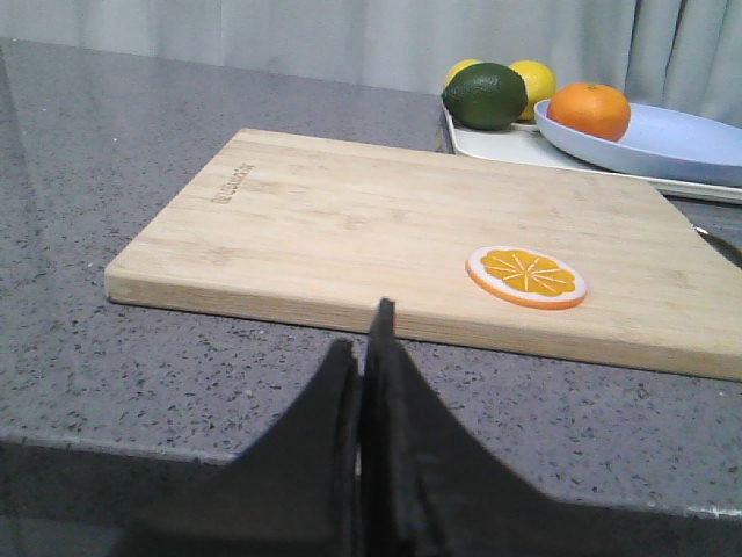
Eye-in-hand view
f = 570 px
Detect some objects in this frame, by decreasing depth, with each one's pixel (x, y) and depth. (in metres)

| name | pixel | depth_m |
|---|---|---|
| yellow lemon | [539, 79] | 0.633 |
| light blue plate | [657, 143] | 0.622 |
| white tray | [517, 143] | 0.575 |
| dark green avocado | [485, 96] | 0.570 |
| orange fruit | [590, 108] | 0.525 |
| wooden cutting board | [290, 229] | 0.307 |
| orange slice | [523, 276] | 0.280 |

